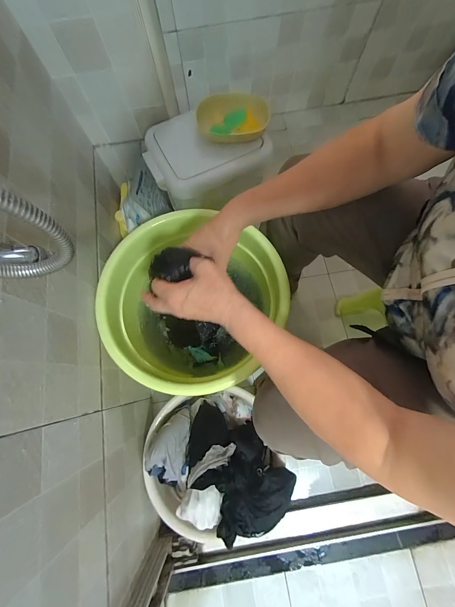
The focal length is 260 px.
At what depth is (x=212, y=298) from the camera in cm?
30.3

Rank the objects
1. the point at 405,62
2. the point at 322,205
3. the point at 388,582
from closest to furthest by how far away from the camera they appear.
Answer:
the point at 322,205 < the point at 388,582 < the point at 405,62

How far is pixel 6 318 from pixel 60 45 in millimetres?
482

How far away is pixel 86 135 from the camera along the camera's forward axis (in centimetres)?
59.8

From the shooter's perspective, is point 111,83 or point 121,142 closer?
point 111,83

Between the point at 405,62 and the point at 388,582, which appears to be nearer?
the point at 388,582

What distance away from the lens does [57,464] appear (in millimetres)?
333

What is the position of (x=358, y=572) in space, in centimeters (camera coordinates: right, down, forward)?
(30.2, 62.1, 59.9)

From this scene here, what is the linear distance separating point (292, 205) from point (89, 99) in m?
0.496

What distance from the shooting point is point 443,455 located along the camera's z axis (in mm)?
207

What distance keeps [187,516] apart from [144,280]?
1.676 ft

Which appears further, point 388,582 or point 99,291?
point 388,582

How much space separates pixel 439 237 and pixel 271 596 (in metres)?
0.817

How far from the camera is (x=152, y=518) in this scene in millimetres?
610

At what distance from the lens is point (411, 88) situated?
986mm

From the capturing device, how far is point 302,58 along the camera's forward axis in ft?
2.825

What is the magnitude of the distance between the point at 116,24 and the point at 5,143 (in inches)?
11.48

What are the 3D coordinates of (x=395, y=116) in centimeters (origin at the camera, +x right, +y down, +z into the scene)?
(20.0, -22.3, 30.8)

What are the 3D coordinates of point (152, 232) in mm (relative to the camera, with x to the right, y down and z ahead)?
(-155, -148, 539)

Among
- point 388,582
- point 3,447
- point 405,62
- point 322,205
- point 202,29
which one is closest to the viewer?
point 3,447

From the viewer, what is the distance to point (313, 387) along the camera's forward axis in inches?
10.14

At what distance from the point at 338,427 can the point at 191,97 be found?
107.4 centimetres

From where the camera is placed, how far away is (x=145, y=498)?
1.972 ft
